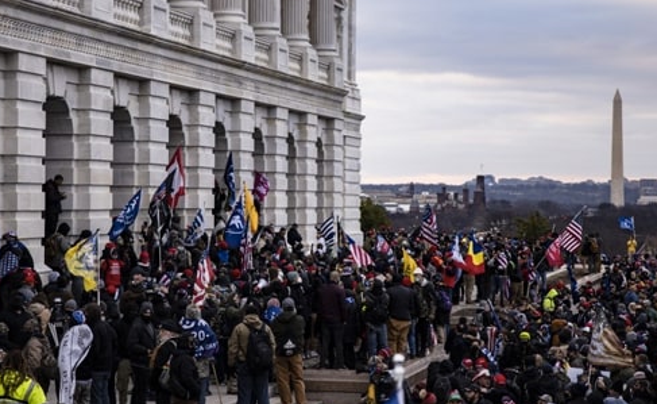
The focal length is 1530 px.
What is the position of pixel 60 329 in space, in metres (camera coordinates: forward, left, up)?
(24.47, 4.30, -2.03)

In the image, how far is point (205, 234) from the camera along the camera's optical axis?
35010 mm

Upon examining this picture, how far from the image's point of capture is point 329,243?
40351mm

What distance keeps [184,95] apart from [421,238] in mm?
9426

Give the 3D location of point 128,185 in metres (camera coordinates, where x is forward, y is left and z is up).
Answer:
(36.66, 4.78, 0.39)

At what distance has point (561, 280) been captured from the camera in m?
57.5

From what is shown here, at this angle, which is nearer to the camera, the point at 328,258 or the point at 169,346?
the point at 169,346

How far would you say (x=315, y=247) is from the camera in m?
49.8

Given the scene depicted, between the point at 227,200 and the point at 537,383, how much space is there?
69.2 ft

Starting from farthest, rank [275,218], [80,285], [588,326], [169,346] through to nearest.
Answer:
[275,218] > [588,326] > [80,285] > [169,346]

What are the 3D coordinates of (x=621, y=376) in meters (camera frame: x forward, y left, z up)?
(21.85, -4.15, -2.47)

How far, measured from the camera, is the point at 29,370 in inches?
751

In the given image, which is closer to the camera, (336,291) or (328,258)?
(336,291)

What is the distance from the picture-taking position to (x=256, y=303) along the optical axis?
78.2ft

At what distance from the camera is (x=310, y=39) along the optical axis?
56.5 metres

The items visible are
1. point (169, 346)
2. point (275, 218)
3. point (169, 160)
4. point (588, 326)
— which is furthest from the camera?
point (275, 218)

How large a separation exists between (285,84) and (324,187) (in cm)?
826

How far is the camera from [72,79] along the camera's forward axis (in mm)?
32556

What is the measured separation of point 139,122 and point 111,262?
9.86 metres

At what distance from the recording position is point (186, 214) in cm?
4009

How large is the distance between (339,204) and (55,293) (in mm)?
34519

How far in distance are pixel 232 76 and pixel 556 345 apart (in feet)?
56.6

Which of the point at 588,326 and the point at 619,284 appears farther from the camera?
the point at 619,284
